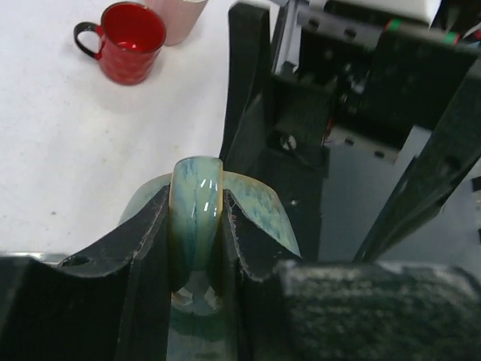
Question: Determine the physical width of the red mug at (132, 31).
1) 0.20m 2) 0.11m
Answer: 2

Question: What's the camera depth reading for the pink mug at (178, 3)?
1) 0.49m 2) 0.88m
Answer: 1

